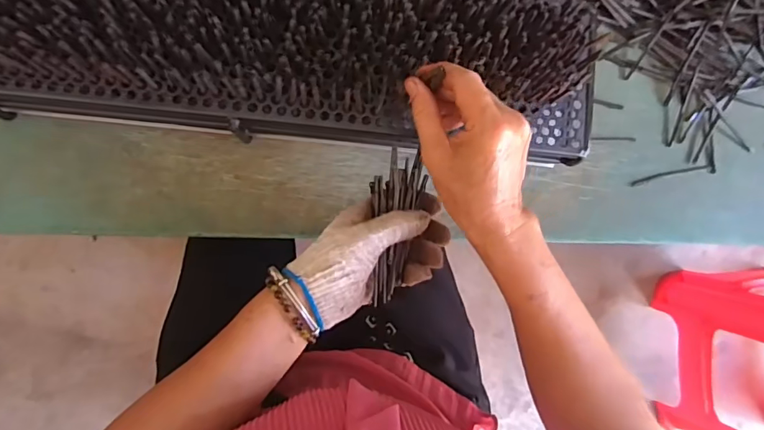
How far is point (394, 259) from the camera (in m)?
0.401
